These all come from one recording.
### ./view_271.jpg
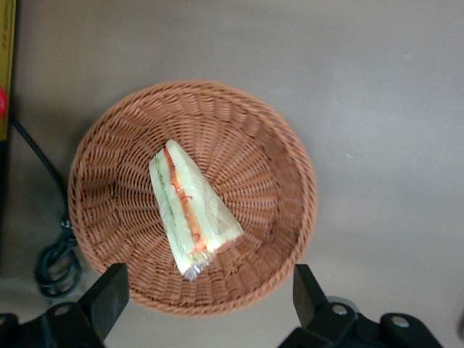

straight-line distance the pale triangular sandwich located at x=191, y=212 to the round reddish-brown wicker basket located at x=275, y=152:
130 millimeters
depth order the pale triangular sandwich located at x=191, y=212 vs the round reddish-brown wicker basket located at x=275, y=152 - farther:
the round reddish-brown wicker basket
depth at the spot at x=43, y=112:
357 millimeters
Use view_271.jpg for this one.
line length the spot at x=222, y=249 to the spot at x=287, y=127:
149 millimeters
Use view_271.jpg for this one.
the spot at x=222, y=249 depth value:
283 millimeters
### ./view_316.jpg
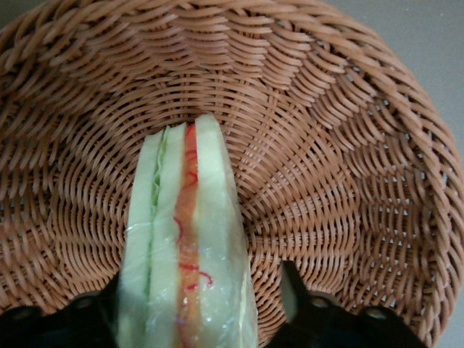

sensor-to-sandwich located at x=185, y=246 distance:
119 millimeters
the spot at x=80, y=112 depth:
173 millimeters
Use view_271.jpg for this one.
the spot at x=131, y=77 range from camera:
350 millimeters
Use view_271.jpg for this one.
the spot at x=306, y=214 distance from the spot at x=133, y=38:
298 millimeters
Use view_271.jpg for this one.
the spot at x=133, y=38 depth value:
340 millimeters
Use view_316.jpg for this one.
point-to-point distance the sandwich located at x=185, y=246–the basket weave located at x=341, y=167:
113 millimeters
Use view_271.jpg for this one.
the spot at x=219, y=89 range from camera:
301 millimeters
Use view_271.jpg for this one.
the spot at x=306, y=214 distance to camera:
332 millimeters
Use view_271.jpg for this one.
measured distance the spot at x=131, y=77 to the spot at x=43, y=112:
122 millimeters
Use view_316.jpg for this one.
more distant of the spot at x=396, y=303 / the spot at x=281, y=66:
the spot at x=396, y=303
